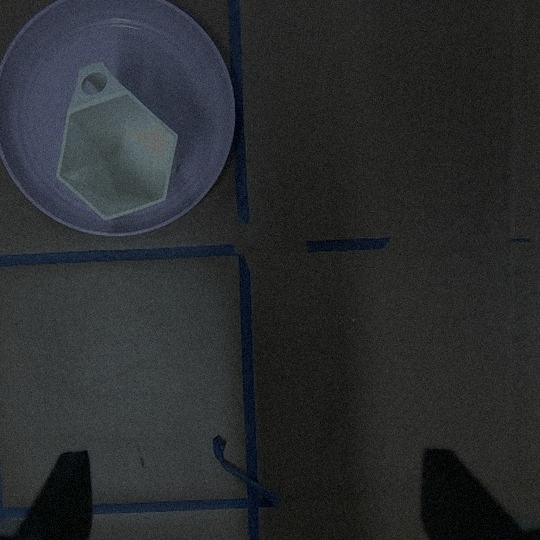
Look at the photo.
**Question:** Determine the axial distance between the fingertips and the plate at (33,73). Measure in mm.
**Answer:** About 313 mm

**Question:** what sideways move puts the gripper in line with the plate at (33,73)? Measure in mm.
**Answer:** Left: 166 mm

